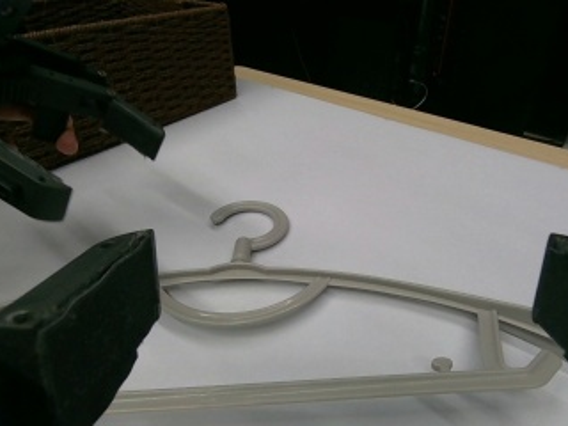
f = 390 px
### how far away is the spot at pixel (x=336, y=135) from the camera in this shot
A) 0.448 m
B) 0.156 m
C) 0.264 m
A) 0.448 m

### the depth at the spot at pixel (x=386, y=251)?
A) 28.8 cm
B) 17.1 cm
A) 28.8 cm

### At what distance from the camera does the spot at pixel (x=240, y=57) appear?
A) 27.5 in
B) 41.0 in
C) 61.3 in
C) 61.3 in

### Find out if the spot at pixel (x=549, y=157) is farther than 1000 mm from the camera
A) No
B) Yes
A) No

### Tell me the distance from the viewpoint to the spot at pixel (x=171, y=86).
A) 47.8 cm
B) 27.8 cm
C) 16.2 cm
A) 47.8 cm

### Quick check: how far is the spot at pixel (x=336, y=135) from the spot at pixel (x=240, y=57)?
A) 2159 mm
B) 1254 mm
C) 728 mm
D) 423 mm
B) 1254 mm

